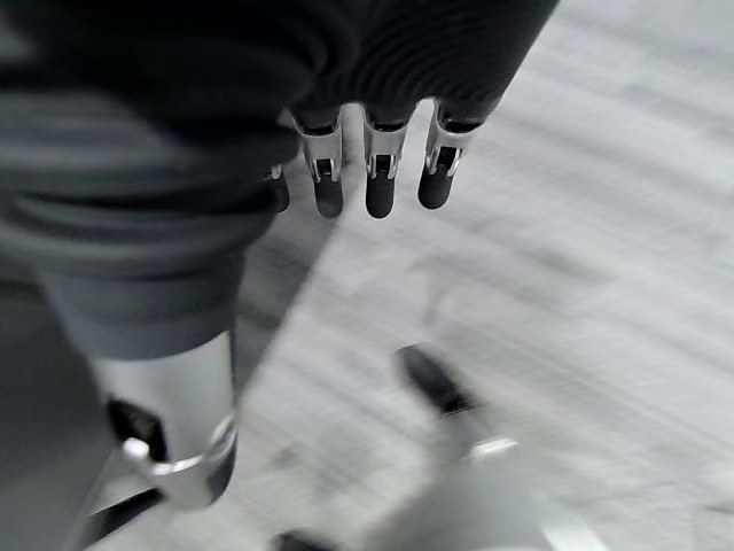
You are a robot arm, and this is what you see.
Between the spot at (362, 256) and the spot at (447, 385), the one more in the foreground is the spot at (447, 385).
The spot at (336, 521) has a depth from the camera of 541mm.
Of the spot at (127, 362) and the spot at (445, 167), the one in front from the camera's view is the spot at (127, 362).
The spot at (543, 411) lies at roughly 513mm from the camera.
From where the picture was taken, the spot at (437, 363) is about 546mm away.
